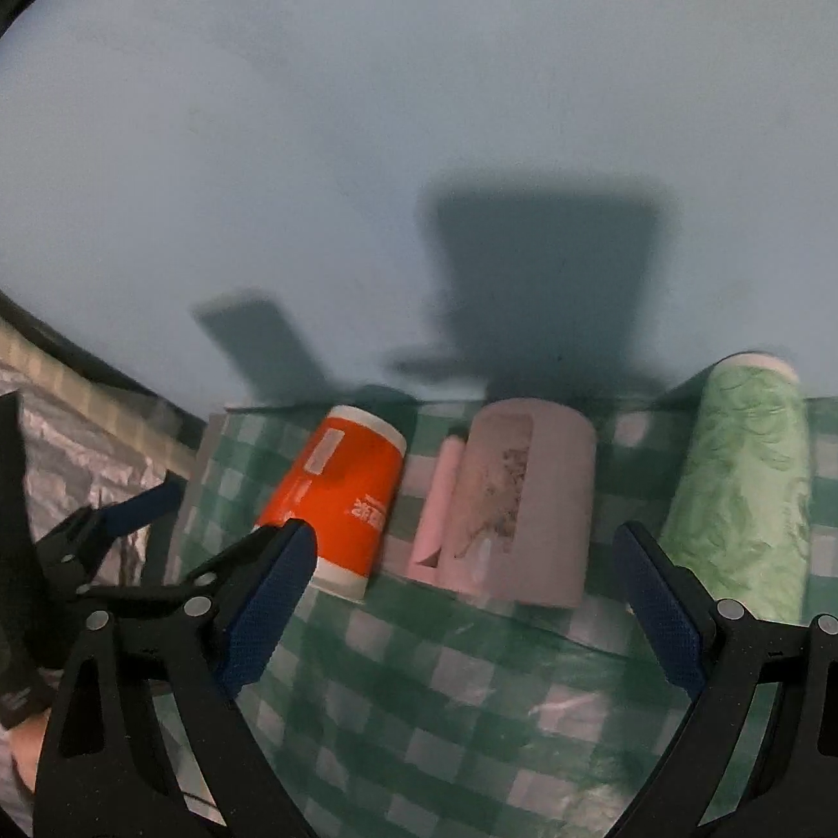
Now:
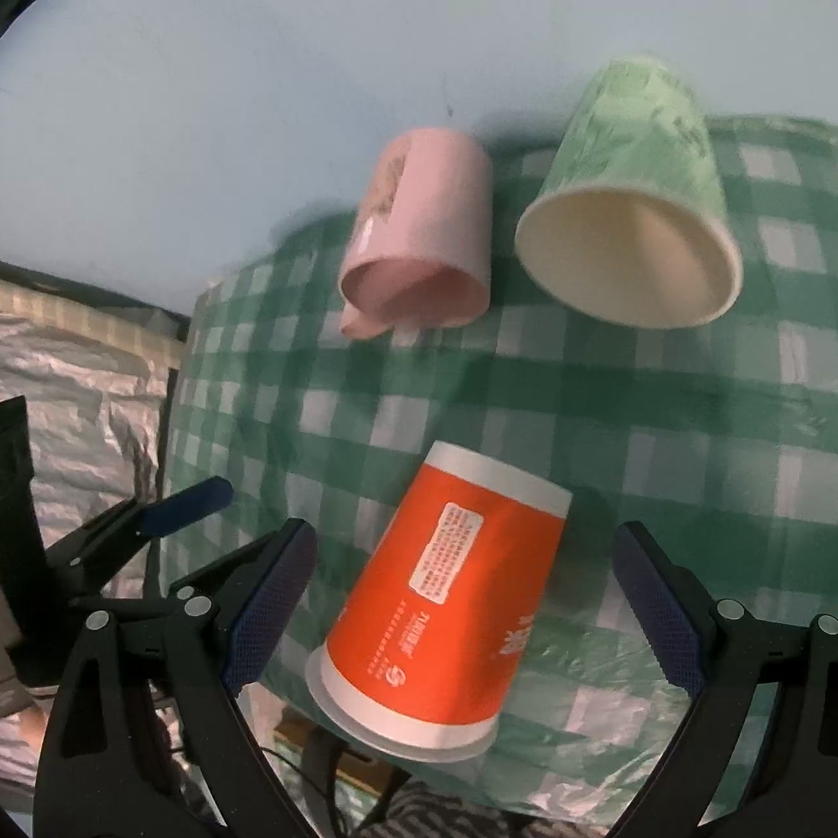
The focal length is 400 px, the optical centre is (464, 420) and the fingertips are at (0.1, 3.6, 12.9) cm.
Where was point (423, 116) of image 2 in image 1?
[529, 353]
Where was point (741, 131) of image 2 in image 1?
[821, 414]
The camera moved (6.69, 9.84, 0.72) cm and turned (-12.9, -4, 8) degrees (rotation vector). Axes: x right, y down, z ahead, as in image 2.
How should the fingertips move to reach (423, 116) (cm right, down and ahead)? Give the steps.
Match in image 1: (529, 353)
Lens distortion: too large to triangulate
Depth by eye ≈ 19.3 cm
Right of the camera ≈ -2.5 cm
Down from the camera ≈ -18.7 cm
Offset = (right, down, depth) - fingertips = (-2.5, -18.7, 19.3) - (0.1, 3.6, 12.9) = (-2.6, -22.3, 6.4) cm
If I closed now, would that point be between the fingertips? no
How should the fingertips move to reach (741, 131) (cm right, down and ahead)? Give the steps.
Match in image 1: (821, 414)
Lens distortion: too large to triangulate
Depth by eye ≈ 14.5 cm
Right of the camera ≈ 16.4 cm
Down from the camera ≈ -17.1 cm
Offset = (right, down, depth) - fingertips = (16.4, -17.1, 14.5) - (0.1, 3.6, 12.9) = (16.3, -20.7, 1.6) cm
If I closed now, would that point be between the fingertips? no
